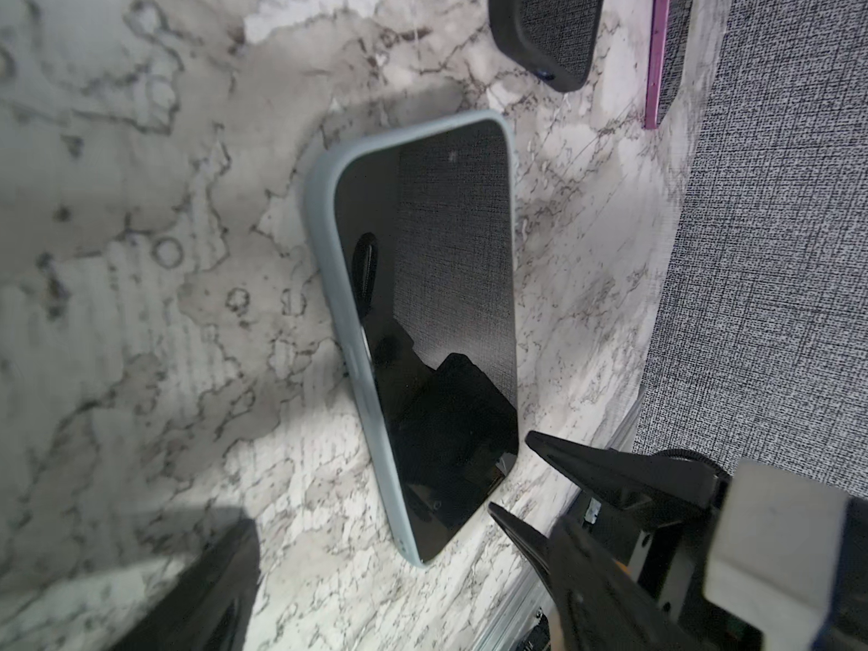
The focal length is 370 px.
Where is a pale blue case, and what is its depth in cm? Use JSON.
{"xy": [342, 332], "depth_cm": 10.1}
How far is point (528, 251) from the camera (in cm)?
18.3
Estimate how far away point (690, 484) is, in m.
0.16
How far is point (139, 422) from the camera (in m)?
0.07
